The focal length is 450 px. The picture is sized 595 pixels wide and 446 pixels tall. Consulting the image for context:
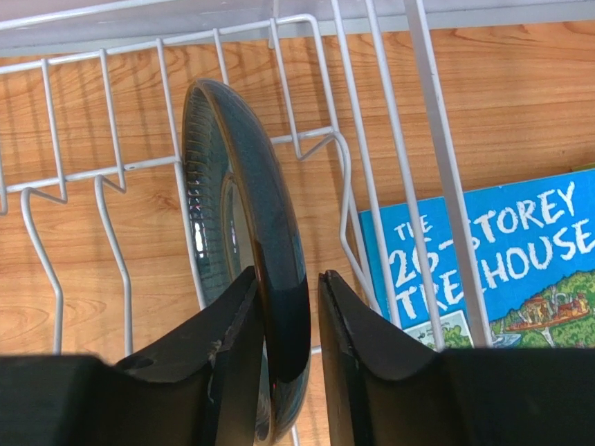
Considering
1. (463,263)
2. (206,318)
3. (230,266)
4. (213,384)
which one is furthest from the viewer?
(230,266)

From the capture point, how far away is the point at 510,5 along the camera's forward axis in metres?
0.262

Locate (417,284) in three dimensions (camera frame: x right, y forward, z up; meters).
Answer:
(0.062, 0.230, -0.032)

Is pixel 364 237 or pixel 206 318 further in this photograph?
pixel 364 237

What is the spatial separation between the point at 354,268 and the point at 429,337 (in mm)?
52

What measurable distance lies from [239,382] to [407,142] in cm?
19.7

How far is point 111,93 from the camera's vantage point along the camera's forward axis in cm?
24.4

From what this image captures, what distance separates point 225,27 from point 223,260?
0.433ft

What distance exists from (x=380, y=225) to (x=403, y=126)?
0.068 metres

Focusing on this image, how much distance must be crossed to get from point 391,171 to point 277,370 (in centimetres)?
16.4

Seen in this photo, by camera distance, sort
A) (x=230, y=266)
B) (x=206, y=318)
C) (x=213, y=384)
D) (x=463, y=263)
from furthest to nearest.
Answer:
(x=230, y=266) → (x=463, y=263) → (x=206, y=318) → (x=213, y=384)

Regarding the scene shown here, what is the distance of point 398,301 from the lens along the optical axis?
230mm

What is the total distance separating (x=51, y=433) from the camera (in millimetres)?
31

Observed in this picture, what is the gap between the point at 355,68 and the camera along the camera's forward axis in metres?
0.254

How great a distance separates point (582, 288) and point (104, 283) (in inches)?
10.03

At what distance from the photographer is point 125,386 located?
4.1 cm

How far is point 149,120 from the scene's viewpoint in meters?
0.249

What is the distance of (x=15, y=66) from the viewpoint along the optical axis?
0.244 meters

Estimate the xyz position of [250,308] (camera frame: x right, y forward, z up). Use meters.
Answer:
(-0.011, 0.108, -0.021)

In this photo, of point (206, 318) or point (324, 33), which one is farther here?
point (324, 33)

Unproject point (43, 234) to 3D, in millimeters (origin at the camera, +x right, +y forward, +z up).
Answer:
(-140, 243, -6)

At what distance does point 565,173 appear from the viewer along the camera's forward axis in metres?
0.232

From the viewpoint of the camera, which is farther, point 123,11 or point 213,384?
point 123,11
